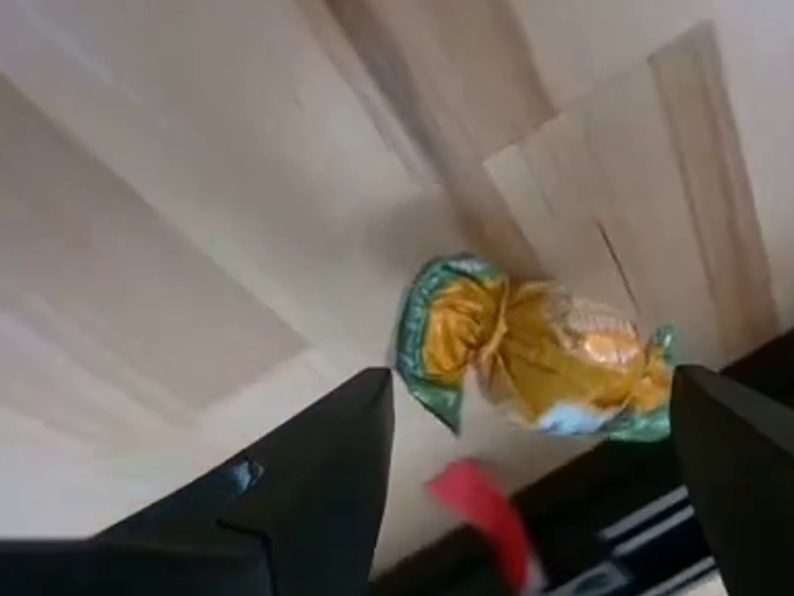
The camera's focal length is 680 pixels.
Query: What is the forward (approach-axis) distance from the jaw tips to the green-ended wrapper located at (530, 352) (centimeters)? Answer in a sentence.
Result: Projected onto the approach axis, the distance from the fingertips to the green-ended wrapper located at (530, 352) comes to 0.7 cm.
